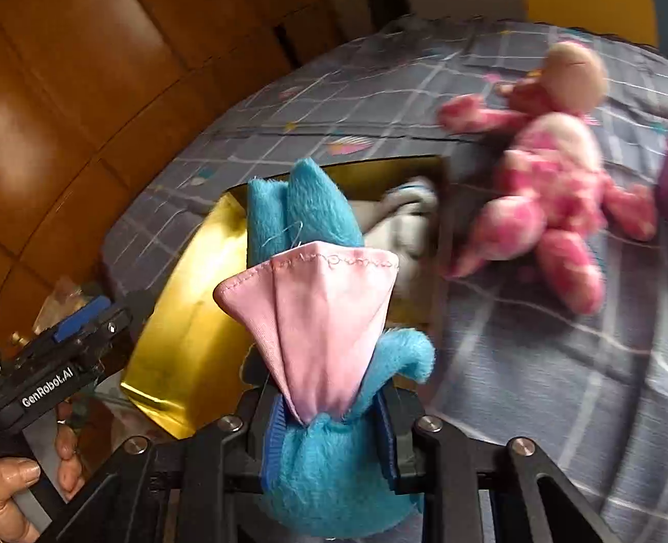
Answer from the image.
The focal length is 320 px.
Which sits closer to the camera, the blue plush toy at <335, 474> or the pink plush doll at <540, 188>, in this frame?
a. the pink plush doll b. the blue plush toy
b.
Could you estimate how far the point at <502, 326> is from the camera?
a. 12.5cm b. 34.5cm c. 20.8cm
c.
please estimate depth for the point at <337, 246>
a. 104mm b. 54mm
a.
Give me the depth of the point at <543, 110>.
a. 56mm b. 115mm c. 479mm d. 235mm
d.
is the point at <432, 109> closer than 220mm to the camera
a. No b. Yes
a.
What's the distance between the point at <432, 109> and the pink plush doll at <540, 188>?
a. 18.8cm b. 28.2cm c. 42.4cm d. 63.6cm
b.
